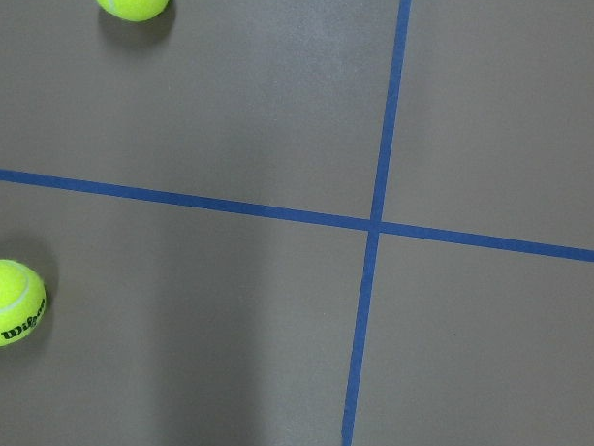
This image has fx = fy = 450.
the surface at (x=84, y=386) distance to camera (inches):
15
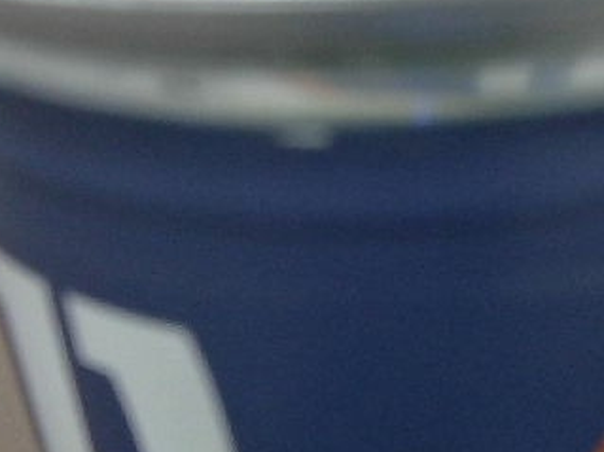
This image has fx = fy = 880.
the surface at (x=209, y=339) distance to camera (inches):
5
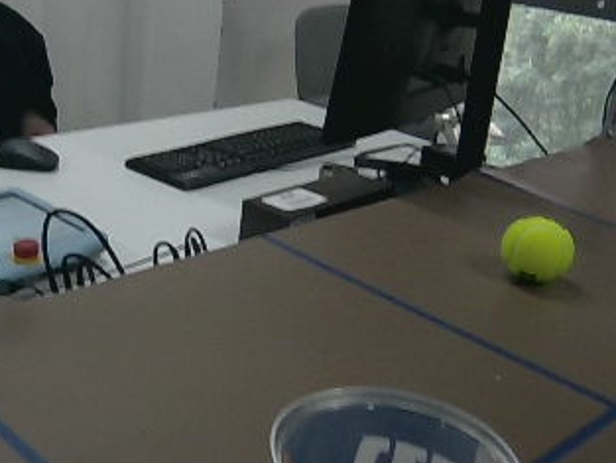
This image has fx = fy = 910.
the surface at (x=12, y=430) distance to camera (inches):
24
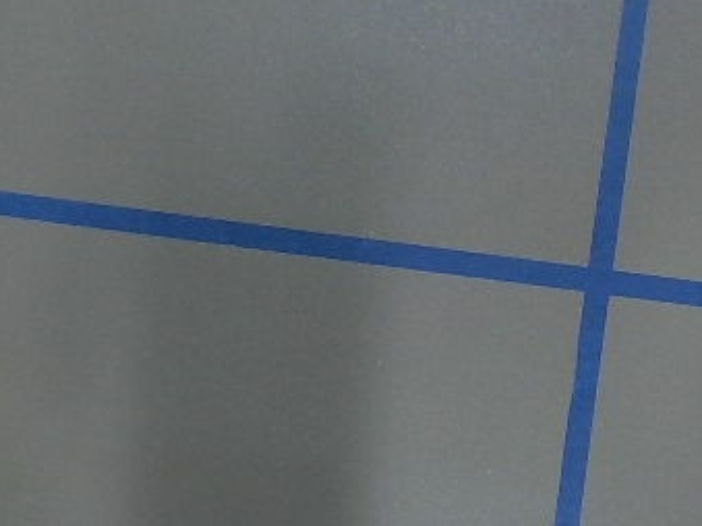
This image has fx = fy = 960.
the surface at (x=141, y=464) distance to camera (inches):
16
